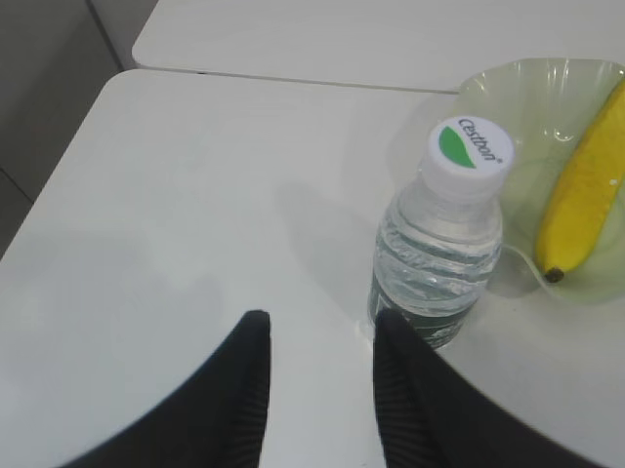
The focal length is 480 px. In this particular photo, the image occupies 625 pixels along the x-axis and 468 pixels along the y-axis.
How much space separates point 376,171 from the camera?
0.405m

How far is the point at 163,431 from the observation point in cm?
6.8

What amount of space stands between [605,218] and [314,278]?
20.6 cm

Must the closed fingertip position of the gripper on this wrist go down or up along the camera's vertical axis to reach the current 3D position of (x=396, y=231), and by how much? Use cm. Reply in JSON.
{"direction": "up", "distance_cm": 2.9}

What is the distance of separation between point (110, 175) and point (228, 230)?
120 millimetres

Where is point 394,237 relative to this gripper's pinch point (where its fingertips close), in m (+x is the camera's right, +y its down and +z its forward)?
(0.036, -0.026, 0.108)

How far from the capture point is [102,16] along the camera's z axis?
117.1cm

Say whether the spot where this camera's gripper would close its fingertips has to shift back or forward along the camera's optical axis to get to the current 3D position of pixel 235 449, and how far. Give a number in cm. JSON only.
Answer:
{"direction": "back", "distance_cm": 4.5}

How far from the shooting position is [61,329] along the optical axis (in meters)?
0.334

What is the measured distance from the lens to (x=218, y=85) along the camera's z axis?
0.472 metres

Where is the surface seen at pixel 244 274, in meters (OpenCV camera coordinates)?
(-0.051, 0.042, 0.353)

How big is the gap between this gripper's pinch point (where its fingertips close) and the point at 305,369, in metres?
0.203

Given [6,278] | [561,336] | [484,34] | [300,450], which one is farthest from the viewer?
[484,34]

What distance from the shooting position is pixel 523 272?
34.6 cm

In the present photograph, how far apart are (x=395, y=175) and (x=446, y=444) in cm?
34.6

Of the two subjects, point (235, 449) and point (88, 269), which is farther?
point (88, 269)

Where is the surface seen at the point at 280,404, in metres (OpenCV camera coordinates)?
(-0.020, 0.116, 0.301)

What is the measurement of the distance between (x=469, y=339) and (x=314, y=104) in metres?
0.252

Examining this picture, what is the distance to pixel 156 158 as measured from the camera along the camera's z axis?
420 mm

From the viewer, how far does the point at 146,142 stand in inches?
16.98

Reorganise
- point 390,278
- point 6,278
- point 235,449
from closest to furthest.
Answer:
point 235,449 → point 390,278 → point 6,278

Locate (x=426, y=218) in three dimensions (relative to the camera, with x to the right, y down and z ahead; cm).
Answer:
(4.9, 0.0, 20.9)

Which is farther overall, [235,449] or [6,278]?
[6,278]

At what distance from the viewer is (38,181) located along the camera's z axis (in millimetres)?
1132

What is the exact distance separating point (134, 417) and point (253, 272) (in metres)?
0.120

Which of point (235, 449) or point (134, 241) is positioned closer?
point (235, 449)

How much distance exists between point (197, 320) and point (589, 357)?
0.259 metres
